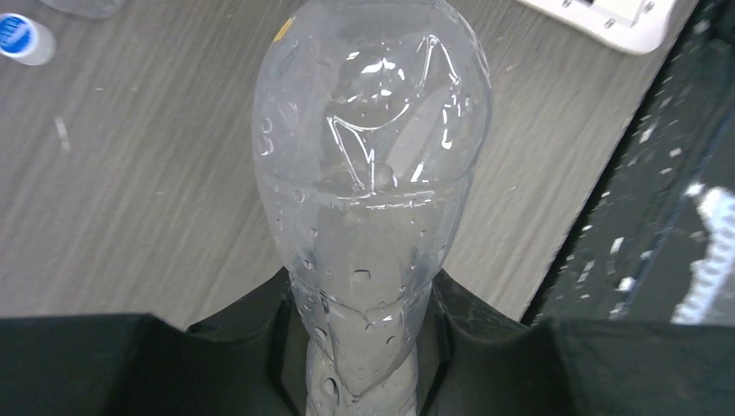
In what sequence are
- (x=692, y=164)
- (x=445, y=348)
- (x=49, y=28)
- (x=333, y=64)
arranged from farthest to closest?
1. (x=692, y=164)
2. (x=49, y=28)
3. (x=333, y=64)
4. (x=445, y=348)

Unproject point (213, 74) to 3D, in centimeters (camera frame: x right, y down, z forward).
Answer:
(-11.4, -9.9, 27.5)

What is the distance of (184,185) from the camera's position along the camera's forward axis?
27.7 cm

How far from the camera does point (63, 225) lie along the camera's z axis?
273 mm

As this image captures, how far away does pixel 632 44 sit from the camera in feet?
0.962

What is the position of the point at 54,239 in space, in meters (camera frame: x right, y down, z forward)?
(-0.231, 0.023, 0.273)

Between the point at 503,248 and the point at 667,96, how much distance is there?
7.16 inches

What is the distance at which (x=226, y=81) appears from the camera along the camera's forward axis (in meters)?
0.275

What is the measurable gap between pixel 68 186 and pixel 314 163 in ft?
0.853

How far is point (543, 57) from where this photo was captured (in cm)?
29.1

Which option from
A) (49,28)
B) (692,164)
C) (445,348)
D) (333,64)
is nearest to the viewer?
(445,348)

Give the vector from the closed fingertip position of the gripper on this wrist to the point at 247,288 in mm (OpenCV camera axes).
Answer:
(-88, 42, 136)

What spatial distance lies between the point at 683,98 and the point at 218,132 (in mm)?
368

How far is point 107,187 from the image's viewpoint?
0.273 m

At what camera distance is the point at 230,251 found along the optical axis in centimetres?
28.2

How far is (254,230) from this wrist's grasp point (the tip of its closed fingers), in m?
0.157

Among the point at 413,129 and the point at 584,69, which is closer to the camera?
the point at 413,129

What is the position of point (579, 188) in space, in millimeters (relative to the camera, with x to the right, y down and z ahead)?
(170, -16, 299)

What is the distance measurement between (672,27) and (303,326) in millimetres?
370

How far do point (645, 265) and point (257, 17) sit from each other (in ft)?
1.189

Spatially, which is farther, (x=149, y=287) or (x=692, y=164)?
(x=692, y=164)

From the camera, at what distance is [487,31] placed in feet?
0.941

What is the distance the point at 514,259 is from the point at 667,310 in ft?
0.453

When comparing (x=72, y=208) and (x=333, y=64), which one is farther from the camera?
(x=72, y=208)

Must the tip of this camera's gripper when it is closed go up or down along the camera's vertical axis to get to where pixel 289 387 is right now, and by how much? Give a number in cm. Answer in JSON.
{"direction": "down", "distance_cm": 2.3}

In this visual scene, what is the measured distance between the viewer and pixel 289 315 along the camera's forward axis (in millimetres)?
87

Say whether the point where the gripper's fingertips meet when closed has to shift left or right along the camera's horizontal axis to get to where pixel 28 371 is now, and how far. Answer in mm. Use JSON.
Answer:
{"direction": "left", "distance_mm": 25}
